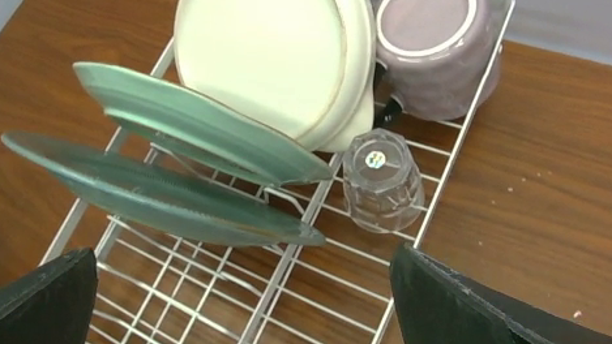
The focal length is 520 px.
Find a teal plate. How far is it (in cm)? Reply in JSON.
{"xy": [185, 206], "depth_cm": 26.0}
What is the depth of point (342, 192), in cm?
47.5
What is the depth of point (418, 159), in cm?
46.6
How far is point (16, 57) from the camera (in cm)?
68.0
